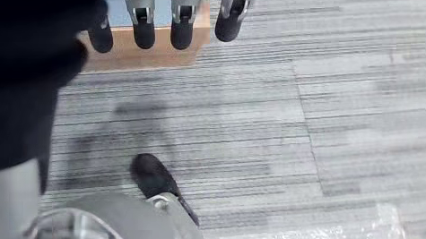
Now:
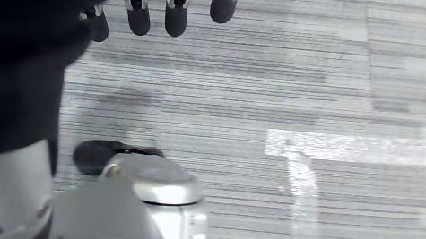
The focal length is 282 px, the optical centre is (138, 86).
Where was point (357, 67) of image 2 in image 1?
[299, 151]
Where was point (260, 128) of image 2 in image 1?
[211, 238]
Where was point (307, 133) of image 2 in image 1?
[260, 235]
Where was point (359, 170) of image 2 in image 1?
out of view
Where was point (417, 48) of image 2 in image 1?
[357, 119]
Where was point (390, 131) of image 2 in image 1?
[345, 215]
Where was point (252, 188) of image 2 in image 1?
out of view
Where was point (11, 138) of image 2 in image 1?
on the gripper
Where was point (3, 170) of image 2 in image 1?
on the gripper
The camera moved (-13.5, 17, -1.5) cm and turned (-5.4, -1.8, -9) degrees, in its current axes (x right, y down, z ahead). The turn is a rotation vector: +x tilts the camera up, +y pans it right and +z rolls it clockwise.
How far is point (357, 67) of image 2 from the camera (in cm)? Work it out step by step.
Same point in image 1: (299, 151)
Lens distortion: small
With the camera's turn undone = (299, 151) rotated by (5.4, 1.8, 9) degrees = (297, 149)
Disparity in y = 149 - 67 = 82 px
Pixels from centre = 149 - 86 = 63 px
Depth = (focal length * move down - pixels from centre * move ahead) / disparity = (282 * 17 - 63 * (-1.5)) / 82 = (4794 - (-94.5)) / 82 = 4888.5 / 82 = 59.6 cm
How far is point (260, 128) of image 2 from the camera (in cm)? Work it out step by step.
Same point in image 1: (211, 238)
Lens distortion: small
With the camera's turn undone = (211, 238) rotated by (5.4, 1.8, 9) degrees = (195, 216)
Disparity in y = 216 - 128 = 88 px
Pixels from centre = 216 - 86 = 130 px
Depth = (focal length * move down - pixels from centre * move ahead) / disparity = (282 * 17 - 130 * (-1.5)) / 88 = (4794 - (-195)) / 88 = 4989 / 88 = 56.7 cm
